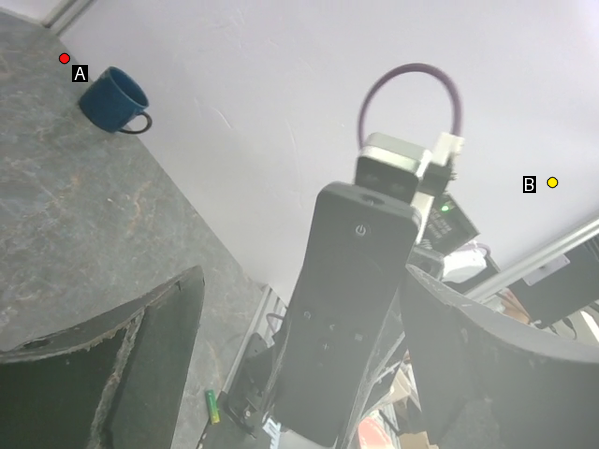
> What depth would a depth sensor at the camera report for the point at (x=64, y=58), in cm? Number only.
70.9
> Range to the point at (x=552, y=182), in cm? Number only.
78.6
